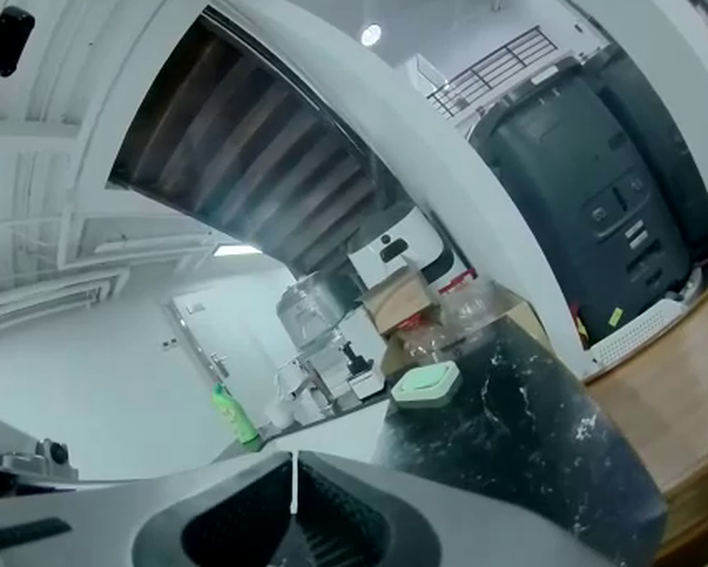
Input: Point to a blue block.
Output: not in view
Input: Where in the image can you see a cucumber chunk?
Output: not in frame
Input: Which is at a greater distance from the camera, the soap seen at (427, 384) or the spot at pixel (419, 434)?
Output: the soap seen at (427, 384)
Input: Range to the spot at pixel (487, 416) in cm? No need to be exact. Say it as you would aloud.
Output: twenty-eight centimetres
